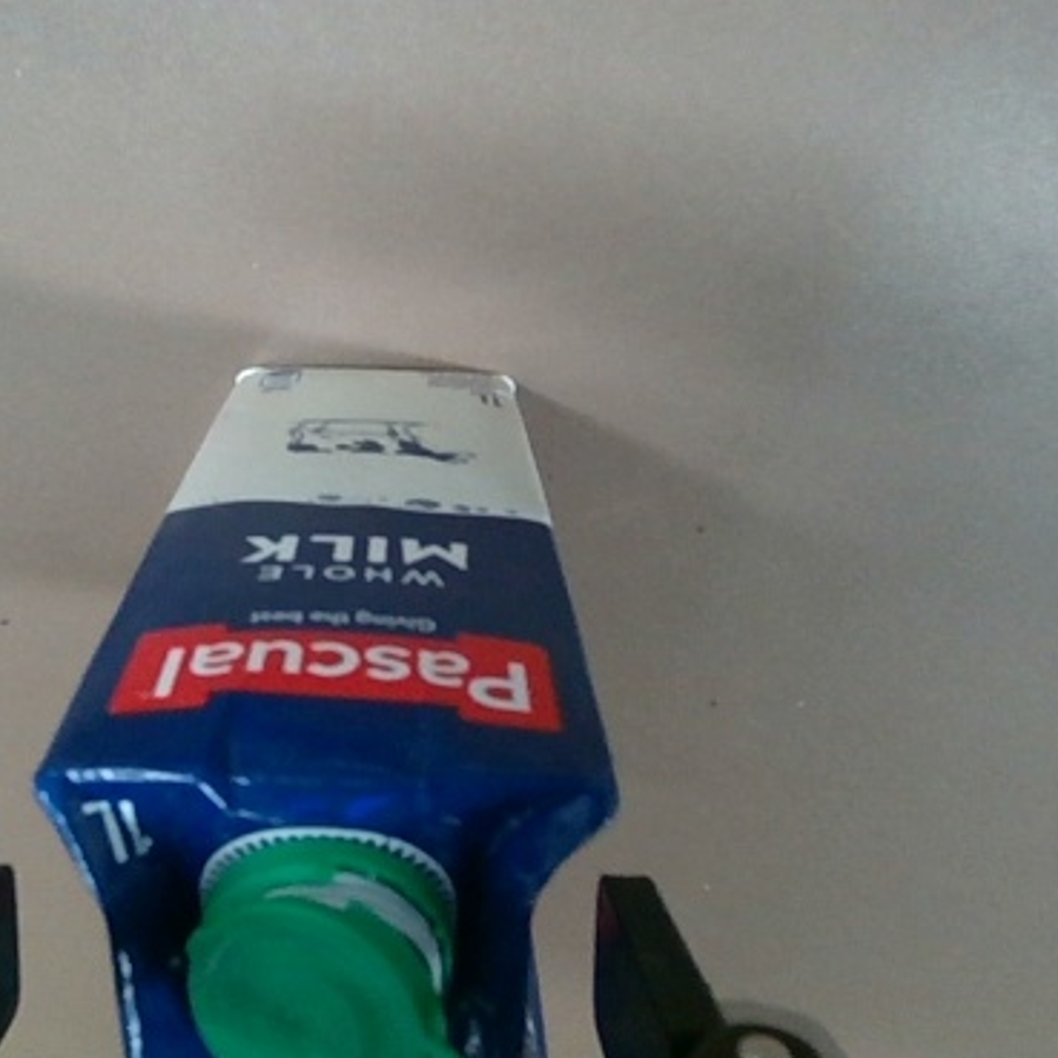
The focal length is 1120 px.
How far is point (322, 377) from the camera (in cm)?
28.7
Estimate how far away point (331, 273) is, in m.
0.291
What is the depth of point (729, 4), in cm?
26.5
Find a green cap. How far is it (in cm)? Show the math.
Position in the image: (319, 950)
Endpoints: (190, 997), (440, 997)
Apparent span = 440 - 190 = 250 px
Physical span ≈ 2.6 cm
Distance = focal length · physical span / apparent span = 1120 · 2.6 / 250 = 11.6 cm
